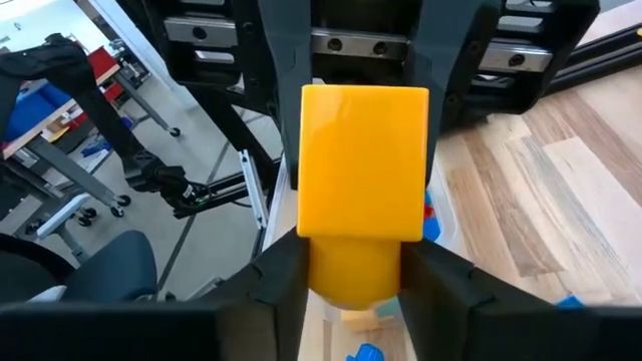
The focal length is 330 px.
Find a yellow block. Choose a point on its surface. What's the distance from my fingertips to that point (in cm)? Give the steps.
Where the fingertips would meet: at (352, 237), depth ≈ 10.9 cm
Yellow block: at (364, 121), depth ≈ 8.4 cm
Ahead = object depth - fingertip depth = 8.4 - 10.9 = -2.5 cm
Right of the fingertips ≈ 0.1 cm
Down from the fingertips ≈ -3.4 cm
Straight-line distance = sqrt(ahead^2 + right^2 + down^2) = sqrt((-2.5)^2 + 0.1^2 + (-3.4)^2) = 4.2 cm
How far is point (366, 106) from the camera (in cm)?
8.3
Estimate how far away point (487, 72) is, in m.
0.162
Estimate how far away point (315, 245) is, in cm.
9.1
